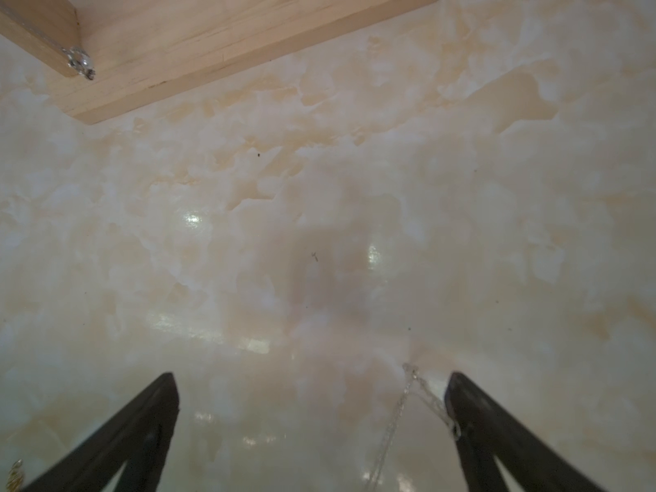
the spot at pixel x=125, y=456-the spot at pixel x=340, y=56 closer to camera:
the spot at pixel x=125, y=456
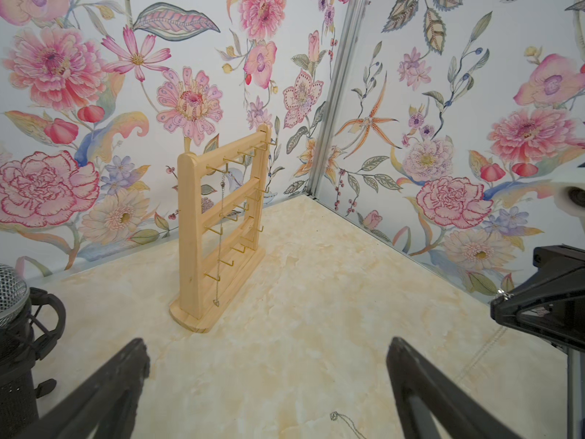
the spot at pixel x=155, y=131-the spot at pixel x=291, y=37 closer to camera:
the spot at pixel x=155, y=131
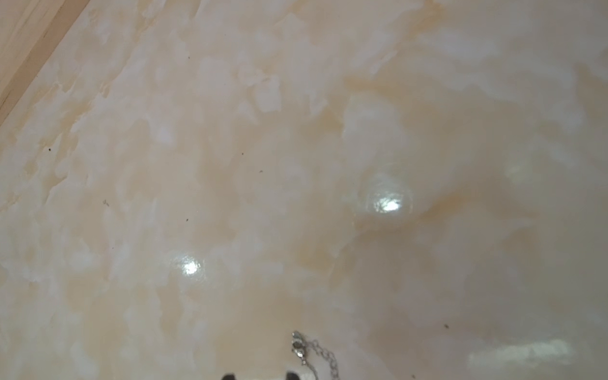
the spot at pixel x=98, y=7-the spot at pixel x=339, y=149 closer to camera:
the spot at pixel x=339, y=149
